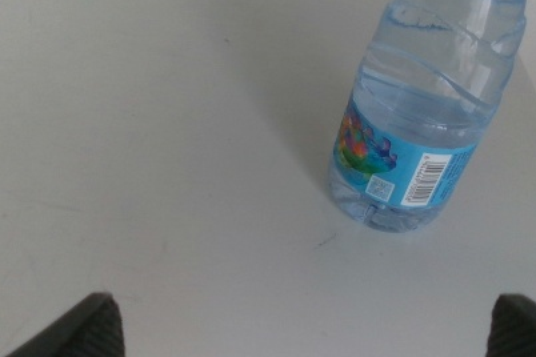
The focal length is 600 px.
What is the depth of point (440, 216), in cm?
32.4
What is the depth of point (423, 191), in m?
0.279
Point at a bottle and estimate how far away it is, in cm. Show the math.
Pixel: (435, 67)
Edge pixels: (371, 42), (499, 101)
Apparent span = sqrt((499 - 371)^2 + (101 - 42)^2) = 141 px
Physical span: about 6.2 cm
Distance = focal length * physical span / apparent span = 600 * 6.2 / 141 = 26.4 cm
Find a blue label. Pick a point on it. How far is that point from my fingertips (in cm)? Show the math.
Where the fingertips would meet: pixel (310, 332), depth: about 11.9 cm
Blue label: pixel (403, 172), depth: about 27.3 cm
Ahead = object depth - fingertip depth = 27.3 - 11.9 = 15.4 cm
Right of the fingertips: about 5.1 cm
Down from the fingertips: about -3.1 cm
Distance = sqrt(ahead^2 + right^2 + down^2) = sqrt(15.4^2 + 5.1^2 + (-3.1)^2) = 16.5 cm
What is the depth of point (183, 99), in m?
0.353
